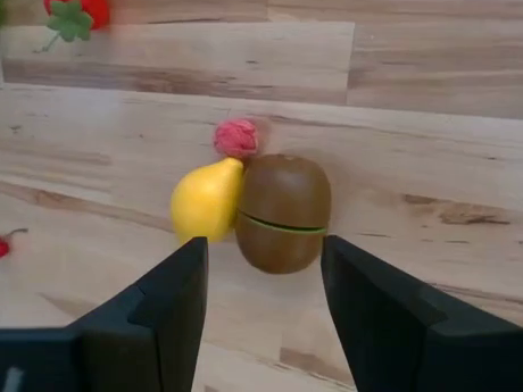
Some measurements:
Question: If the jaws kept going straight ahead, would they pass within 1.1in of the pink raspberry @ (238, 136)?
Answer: Yes.

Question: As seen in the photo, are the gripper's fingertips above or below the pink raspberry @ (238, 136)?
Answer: Below.

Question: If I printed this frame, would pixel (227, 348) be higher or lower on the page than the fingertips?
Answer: Lower.

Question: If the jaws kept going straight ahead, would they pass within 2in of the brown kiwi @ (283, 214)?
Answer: Yes.

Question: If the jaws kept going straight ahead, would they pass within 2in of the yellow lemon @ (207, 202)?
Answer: Yes.

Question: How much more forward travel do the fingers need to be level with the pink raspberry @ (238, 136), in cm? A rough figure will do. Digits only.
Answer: 11

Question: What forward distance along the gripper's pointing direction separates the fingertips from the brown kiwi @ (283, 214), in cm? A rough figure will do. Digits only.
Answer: 7

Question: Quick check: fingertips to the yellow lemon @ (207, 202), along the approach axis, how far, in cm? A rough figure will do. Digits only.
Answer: 10

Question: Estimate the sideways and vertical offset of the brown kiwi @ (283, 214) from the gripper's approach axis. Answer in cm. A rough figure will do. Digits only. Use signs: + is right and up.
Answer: [1, -2]

